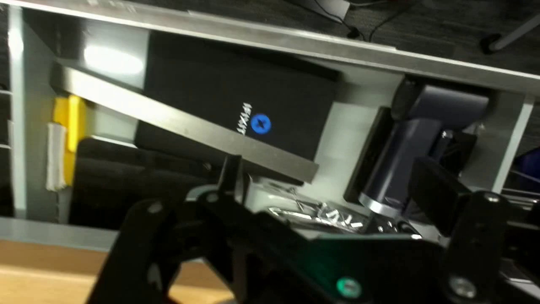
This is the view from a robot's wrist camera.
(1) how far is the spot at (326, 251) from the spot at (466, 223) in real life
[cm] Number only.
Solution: 4.7
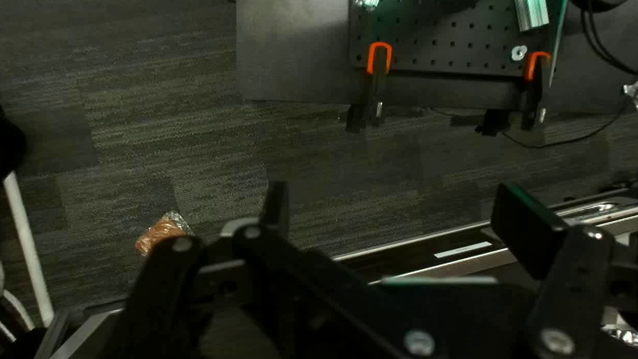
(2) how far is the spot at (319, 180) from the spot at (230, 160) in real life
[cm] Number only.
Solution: 32.3
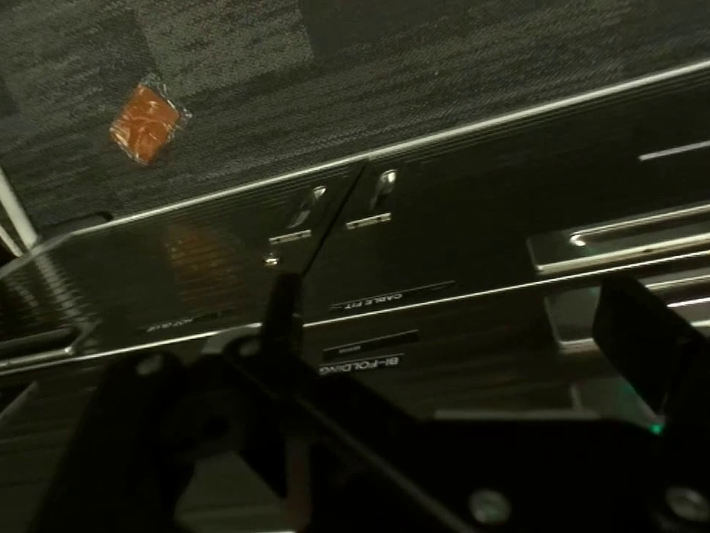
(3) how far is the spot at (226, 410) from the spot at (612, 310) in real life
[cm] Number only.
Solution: 10.9
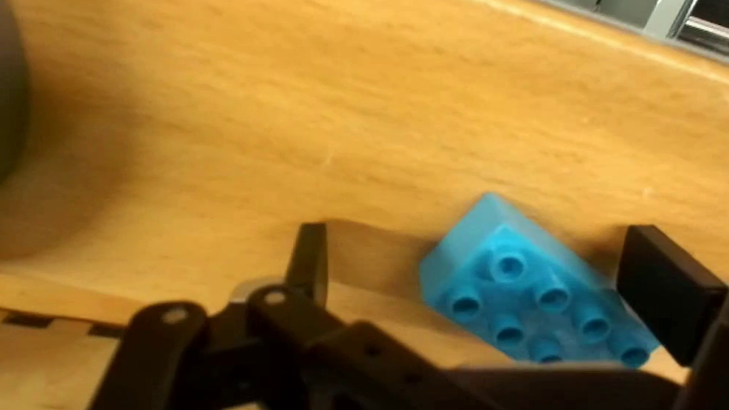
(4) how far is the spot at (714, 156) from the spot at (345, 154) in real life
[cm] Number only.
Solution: 10.2
